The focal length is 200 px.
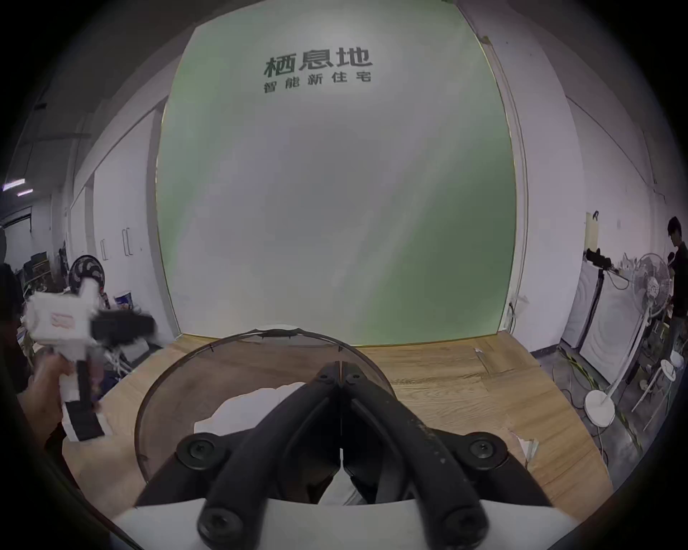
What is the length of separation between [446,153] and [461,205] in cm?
14.0

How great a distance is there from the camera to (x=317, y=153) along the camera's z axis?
1.433ft

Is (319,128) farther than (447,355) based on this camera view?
No

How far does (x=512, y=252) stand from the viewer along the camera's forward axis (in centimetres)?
47.2

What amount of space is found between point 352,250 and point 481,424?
1.604 ft

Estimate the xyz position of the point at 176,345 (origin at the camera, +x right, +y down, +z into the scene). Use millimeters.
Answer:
(-587, 244, 527)

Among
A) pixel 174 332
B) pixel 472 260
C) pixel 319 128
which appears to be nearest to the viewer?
pixel 319 128

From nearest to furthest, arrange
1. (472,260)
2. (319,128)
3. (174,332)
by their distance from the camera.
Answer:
(319,128) < (472,260) < (174,332)

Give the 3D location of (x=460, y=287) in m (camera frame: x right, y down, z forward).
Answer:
(0.325, 0.033, 0.509)

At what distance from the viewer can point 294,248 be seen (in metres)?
0.502

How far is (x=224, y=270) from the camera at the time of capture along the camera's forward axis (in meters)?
0.525

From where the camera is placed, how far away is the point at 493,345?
19.21 inches

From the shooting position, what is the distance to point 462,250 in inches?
18.99

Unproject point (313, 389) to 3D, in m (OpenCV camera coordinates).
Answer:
(-0.013, 0.048, 0.077)

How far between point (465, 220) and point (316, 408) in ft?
1.794

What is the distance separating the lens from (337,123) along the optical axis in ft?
1.356

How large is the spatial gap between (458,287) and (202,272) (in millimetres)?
754

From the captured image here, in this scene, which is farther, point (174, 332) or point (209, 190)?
point (174, 332)

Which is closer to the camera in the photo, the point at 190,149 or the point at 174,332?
the point at 190,149

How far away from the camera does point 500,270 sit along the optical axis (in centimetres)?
48.9

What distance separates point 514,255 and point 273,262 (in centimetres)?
70.4

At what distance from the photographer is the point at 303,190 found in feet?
1.519

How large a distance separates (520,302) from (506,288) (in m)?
0.096
